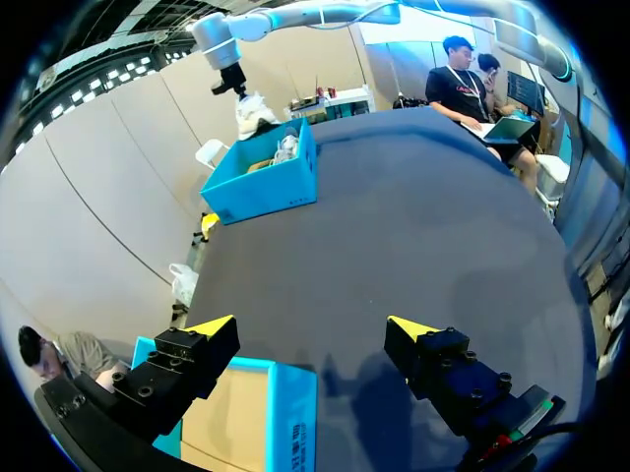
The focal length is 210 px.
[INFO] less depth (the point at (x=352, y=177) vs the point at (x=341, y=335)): the point at (x=341, y=335)
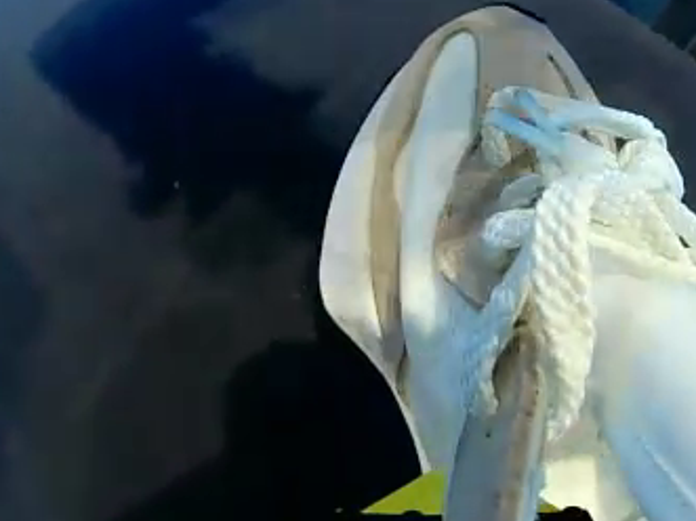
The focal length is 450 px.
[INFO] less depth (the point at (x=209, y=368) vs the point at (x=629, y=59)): the point at (x=209, y=368)
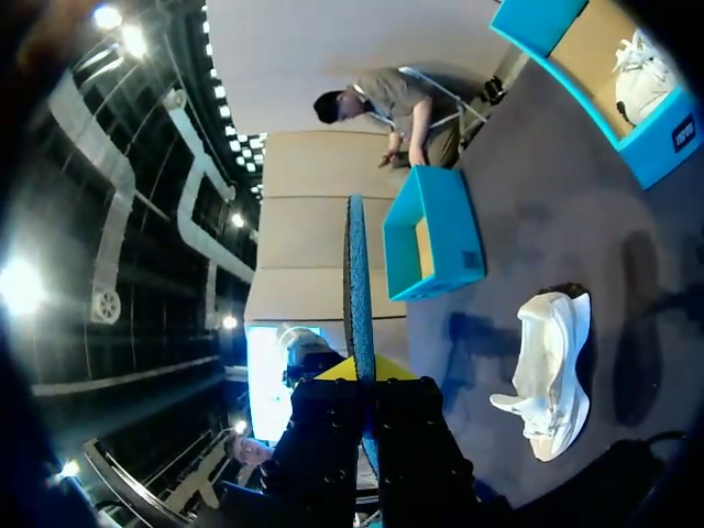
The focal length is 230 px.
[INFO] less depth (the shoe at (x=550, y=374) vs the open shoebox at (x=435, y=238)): the shoe
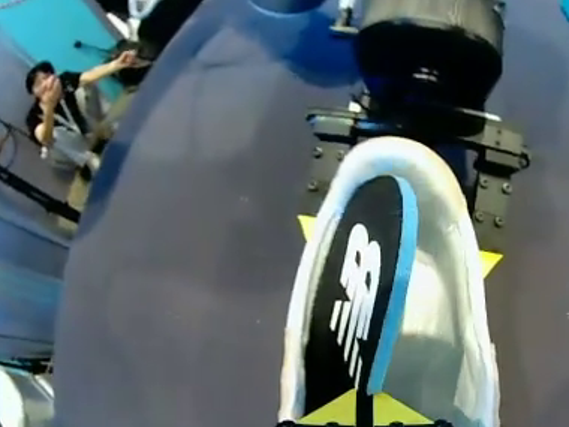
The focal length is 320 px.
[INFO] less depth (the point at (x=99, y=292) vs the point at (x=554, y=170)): the point at (x=554, y=170)
